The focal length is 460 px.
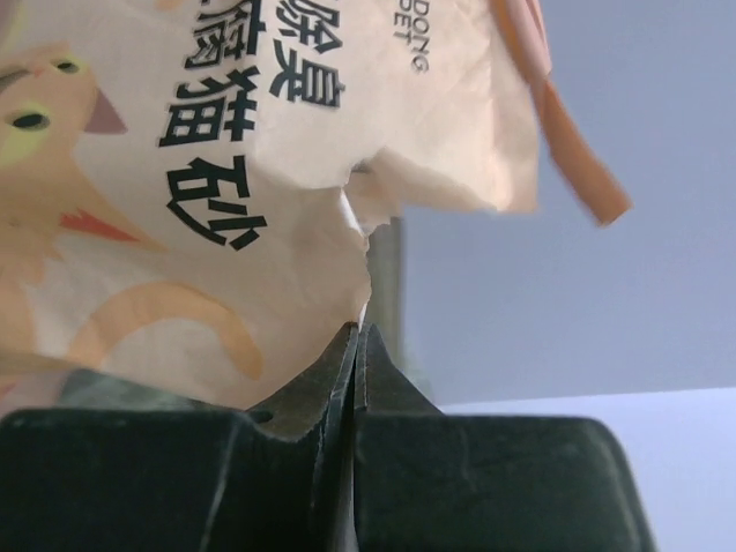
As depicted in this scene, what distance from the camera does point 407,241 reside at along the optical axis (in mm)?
768

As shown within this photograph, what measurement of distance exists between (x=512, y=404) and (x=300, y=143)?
0.869m

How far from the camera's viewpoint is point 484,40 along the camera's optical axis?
169 millimetres

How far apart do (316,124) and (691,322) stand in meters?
0.821

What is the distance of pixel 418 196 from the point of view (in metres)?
0.146

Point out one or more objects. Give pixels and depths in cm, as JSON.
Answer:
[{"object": "orange litter bag", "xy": [230, 172], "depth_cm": 12.1}]

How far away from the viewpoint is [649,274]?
70.1cm

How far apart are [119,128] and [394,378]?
10.2cm

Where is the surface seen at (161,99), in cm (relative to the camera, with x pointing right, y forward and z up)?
(-5.9, 12.9, 5.0)

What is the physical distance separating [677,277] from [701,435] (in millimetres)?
260

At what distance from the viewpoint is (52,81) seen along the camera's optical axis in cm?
13.3

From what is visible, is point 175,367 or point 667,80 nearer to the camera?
point 175,367

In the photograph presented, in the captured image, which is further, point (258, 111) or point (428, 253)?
point (428, 253)

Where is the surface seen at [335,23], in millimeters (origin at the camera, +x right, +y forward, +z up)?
(-11, 147, 82)

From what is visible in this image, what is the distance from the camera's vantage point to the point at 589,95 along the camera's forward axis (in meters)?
0.575

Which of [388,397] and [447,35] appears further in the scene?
[447,35]

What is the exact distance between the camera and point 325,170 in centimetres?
12.7

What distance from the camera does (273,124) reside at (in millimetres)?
125
